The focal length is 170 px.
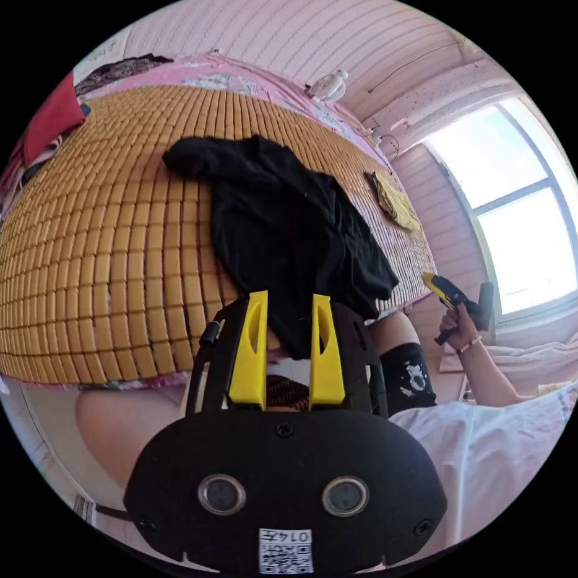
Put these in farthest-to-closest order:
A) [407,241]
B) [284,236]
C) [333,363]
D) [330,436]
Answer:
[407,241], [284,236], [333,363], [330,436]

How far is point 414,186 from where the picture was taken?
137.8 centimetres

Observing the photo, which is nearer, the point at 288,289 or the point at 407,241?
the point at 288,289

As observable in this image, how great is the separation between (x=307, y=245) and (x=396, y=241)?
0.54 metres

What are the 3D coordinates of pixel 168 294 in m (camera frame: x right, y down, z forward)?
(-0.159, 0.006, 0.196)

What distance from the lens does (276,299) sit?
0.883 feet

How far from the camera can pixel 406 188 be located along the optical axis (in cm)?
145.5

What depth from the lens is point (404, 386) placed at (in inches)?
12.43

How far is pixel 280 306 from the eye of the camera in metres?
0.27

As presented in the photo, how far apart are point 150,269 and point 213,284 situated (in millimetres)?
94

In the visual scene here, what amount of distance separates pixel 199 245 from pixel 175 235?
0.04 metres

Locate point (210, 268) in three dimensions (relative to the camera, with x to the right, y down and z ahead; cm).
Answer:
(-11.4, -3.0, 23.5)

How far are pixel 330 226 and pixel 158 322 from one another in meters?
0.31

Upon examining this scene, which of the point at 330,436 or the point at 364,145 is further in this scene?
the point at 364,145

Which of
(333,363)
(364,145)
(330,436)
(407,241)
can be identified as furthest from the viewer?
(364,145)

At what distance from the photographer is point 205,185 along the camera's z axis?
256 millimetres

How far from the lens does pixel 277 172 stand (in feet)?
1.01

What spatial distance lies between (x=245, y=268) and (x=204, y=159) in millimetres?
199

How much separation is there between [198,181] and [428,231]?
197.5 cm

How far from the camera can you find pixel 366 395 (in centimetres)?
5.8

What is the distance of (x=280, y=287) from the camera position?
0.917 feet

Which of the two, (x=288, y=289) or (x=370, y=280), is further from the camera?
(x=370, y=280)

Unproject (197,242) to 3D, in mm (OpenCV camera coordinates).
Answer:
(-136, -70, 234)
